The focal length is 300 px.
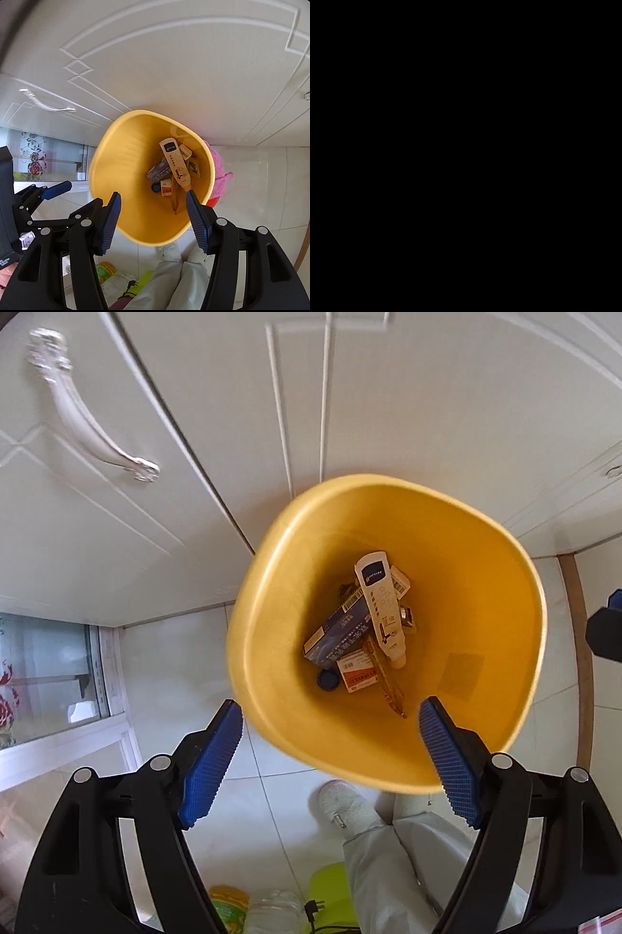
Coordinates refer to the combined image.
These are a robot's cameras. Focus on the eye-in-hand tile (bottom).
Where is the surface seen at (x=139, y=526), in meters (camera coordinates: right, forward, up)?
(-0.154, 0.219, 0.085)

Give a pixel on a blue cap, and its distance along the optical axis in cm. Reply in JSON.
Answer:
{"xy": [328, 680], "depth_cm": 38.4}

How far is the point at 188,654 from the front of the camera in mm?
669

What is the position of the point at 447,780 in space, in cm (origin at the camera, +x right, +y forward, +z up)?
(4.4, 7.9, -5.2)

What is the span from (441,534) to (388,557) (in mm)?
88

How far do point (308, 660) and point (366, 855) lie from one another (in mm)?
461

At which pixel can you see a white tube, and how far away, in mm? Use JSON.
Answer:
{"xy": [381, 609], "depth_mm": 336}

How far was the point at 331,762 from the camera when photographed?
175 mm

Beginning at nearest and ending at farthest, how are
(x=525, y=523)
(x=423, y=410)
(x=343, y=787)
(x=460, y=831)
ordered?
(x=423, y=410) < (x=525, y=523) < (x=460, y=831) < (x=343, y=787)

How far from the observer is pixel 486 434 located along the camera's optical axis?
5.83 inches

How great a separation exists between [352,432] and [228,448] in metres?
0.077

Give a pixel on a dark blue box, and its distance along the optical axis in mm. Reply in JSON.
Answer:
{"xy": [340, 633], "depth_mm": 353}

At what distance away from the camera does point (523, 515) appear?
11.96 inches

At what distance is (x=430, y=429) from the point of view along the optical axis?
5.91 inches

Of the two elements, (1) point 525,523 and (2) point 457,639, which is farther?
(1) point 525,523

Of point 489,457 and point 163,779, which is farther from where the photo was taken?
point 489,457

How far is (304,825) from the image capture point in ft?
2.062

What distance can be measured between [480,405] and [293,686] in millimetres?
297

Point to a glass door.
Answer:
[21, 676]

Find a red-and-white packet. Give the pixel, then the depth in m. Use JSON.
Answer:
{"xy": [359, 673], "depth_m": 0.377}

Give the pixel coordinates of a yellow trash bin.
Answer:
(285, 618)

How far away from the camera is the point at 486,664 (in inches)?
9.26

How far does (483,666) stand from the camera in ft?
0.795
